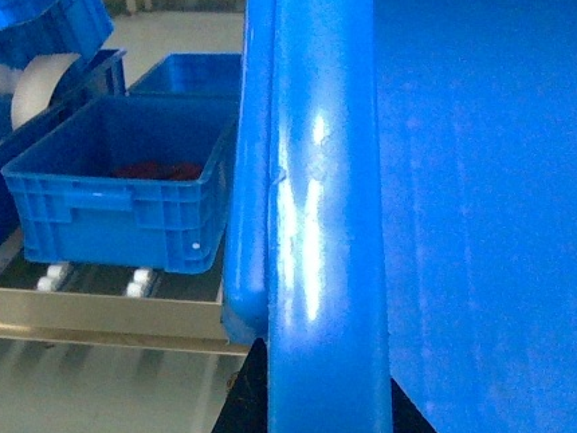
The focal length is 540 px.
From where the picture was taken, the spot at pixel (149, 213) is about 78cm away.
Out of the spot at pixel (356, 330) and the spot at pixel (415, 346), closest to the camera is the spot at pixel (356, 330).
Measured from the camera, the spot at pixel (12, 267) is 89cm away.
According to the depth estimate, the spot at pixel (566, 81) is 28cm from the camera.
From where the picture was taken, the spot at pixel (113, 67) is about 125cm away.
